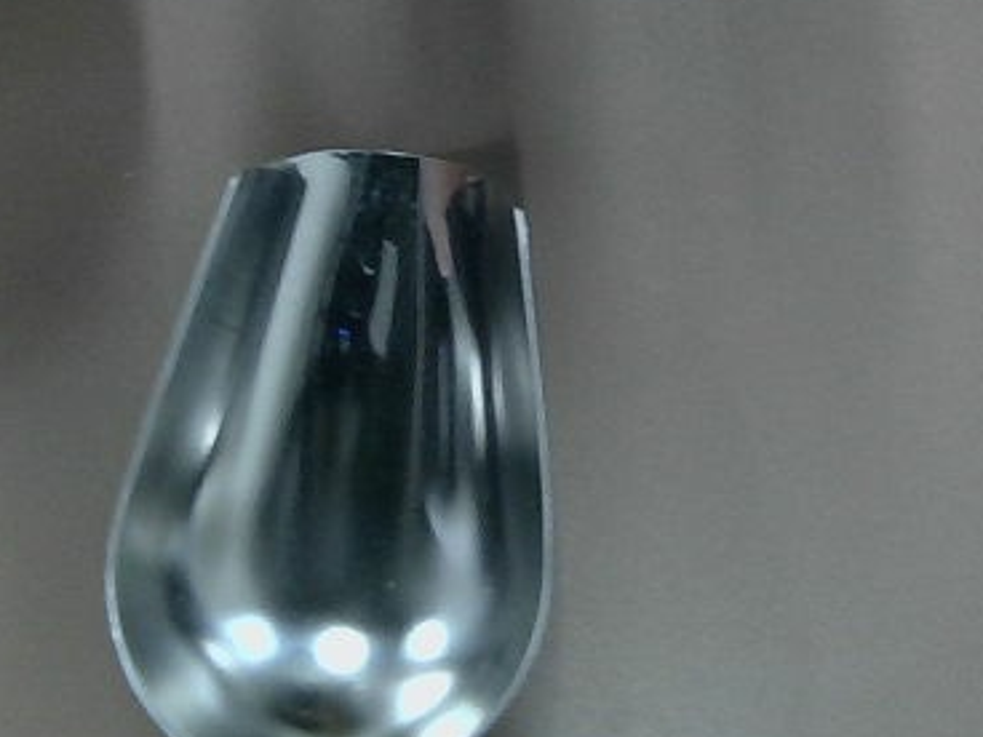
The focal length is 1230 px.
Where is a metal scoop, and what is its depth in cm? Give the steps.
Pixel: (327, 588)
Endpoints: (110, 558), (546, 558)
Apparent size = 546 - 110 = 436 px
Real size ≈ 9.8 cm
Depth = focal length · real size / apparent size = 1230 · 9.8 / 436 = 27.6 cm
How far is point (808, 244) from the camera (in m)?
0.304
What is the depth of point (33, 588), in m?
0.312
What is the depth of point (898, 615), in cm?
30.6
